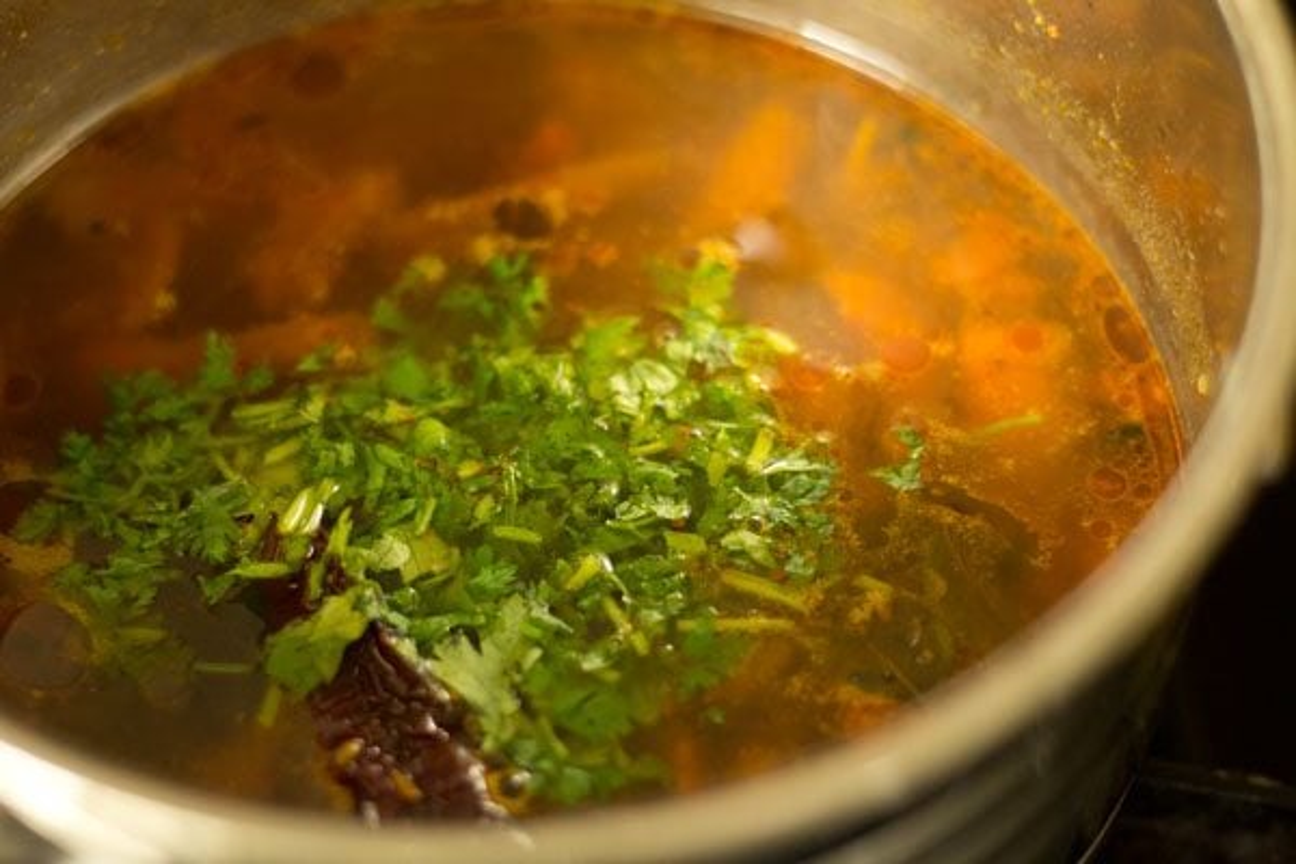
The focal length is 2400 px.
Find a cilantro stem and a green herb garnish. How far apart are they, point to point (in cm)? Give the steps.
Cilantro stem: at (765, 590), depth: about 28.8 cm
Green herb garnish: at (478, 504), depth: about 29.4 cm
Difference in the image plane: about 3.6 cm
Depth difference = 29.4 - 28.8 = 0.6 cm
Distance = sqrt(difference in the image plane^2 + depth difference^2) = sqrt(3.6^2 + 0.6^2) = 3.6 cm
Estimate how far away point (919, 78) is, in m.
0.36
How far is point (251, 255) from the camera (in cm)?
33.0
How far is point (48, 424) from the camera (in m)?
0.31
